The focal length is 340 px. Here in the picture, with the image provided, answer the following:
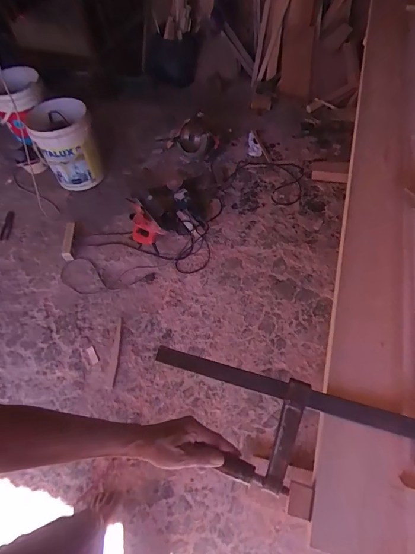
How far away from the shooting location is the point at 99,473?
1.172 meters

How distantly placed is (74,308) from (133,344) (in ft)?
1.062

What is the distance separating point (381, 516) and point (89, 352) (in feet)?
3.828

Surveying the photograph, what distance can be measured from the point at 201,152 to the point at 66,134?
691mm

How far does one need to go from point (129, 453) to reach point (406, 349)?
0.471 meters

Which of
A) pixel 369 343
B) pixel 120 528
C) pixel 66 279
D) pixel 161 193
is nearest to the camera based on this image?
pixel 369 343

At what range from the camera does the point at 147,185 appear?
6.225 ft

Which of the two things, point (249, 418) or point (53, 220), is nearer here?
point (249, 418)

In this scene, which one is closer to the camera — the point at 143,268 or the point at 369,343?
the point at 369,343

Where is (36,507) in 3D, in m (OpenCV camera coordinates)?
(-0.557, 0.749, 1.115)

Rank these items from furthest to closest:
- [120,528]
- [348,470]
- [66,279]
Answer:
[66,279]
[120,528]
[348,470]

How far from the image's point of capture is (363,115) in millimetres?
1004

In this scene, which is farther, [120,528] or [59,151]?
[59,151]

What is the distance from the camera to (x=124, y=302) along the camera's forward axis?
1.495 meters

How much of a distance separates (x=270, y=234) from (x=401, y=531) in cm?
132.8

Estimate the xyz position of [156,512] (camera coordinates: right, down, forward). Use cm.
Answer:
(-16.5, 75.6, 110.2)

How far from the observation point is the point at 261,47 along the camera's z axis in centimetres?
221.8

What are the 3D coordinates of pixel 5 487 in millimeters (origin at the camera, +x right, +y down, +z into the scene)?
(-675, 702, 1142)

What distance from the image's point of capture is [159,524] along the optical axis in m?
1.083

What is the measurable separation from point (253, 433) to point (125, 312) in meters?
0.701

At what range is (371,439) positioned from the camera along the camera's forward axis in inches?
19.41

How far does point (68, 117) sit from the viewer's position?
164.5 centimetres

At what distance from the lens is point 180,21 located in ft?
6.949
